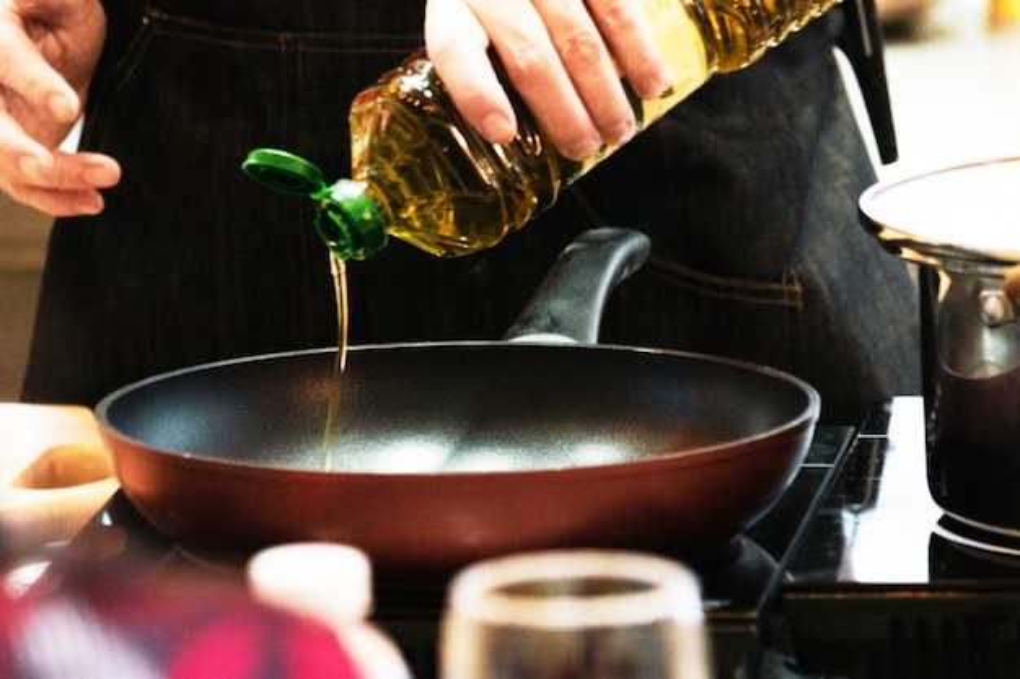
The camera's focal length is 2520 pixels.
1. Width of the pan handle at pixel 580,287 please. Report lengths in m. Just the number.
0.031
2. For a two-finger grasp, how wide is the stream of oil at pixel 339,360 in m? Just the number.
0.004
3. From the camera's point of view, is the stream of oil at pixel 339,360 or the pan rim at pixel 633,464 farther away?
stream of oil
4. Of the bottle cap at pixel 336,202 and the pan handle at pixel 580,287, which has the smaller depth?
bottle cap
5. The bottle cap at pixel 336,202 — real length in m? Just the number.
0.063
